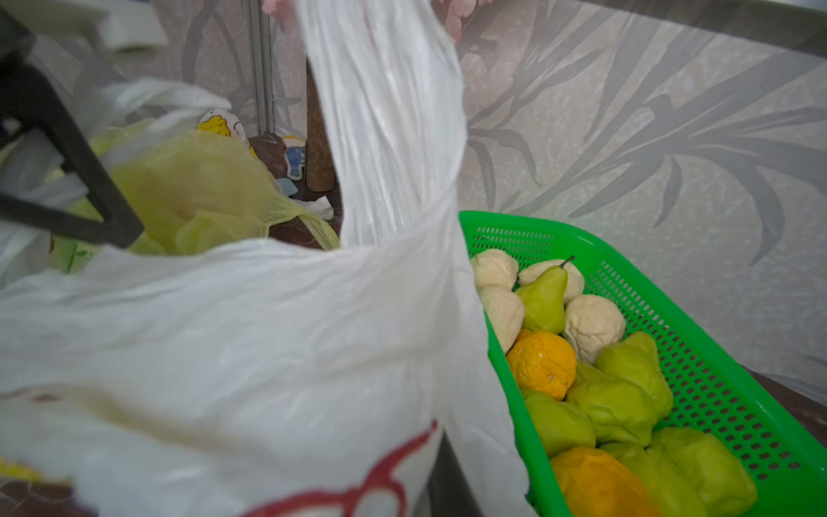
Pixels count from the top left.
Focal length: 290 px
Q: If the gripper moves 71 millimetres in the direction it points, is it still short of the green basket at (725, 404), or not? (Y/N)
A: Y
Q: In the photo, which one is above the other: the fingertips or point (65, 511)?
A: The fingertips
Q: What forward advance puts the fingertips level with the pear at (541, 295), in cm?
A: ~24.8 centimetres
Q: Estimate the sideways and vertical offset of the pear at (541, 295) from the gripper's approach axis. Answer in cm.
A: Right: 17.0 centimetres and down: 11.2 centimetres
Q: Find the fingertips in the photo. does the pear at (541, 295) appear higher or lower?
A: Higher
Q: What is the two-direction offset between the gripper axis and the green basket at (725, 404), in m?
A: Right: 0.313 metres and down: 0.157 metres
